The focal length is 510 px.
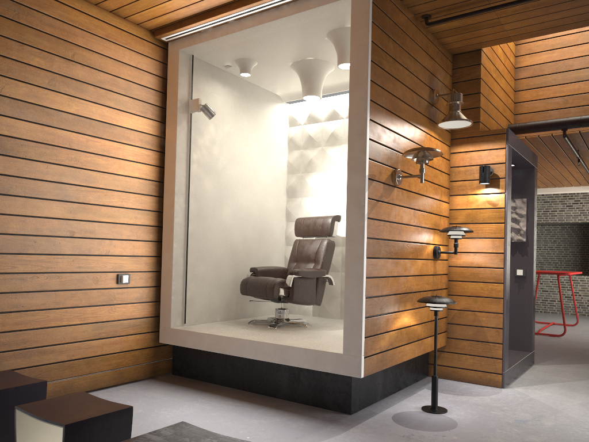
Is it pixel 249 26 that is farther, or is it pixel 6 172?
pixel 249 26

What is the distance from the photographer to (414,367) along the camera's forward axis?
4594 millimetres

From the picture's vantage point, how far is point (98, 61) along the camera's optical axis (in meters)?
4.05

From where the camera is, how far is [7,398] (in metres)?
2.67

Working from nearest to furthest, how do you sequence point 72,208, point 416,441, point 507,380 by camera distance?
point 416,441
point 72,208
point 507,380

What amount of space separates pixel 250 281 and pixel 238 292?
0.44 m

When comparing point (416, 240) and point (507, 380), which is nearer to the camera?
point (416, 240)

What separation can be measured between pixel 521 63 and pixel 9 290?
18.5 feet

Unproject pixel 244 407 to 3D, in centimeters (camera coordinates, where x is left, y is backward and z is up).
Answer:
(37, -374, -118)

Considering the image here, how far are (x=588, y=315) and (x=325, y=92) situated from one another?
8.70 metres

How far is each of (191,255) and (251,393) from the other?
1358 millimetres

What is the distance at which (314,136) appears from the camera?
222 inches

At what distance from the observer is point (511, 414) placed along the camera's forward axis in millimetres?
3741

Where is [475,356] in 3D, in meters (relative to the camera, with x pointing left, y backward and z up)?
(-1.65, -4.64, -1.00)

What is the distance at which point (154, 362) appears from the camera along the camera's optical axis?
4.55m

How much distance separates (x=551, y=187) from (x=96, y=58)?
839cm

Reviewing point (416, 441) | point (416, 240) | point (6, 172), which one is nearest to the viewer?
point (416, 441)

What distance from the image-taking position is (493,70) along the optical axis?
5.04 m

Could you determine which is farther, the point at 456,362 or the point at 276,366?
the point at 456,362

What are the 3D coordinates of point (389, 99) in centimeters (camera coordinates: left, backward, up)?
(-69, -370, 107)

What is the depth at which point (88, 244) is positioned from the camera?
399 cm

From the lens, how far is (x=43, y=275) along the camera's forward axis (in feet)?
12.1

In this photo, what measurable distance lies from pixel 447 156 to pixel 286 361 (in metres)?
2.46
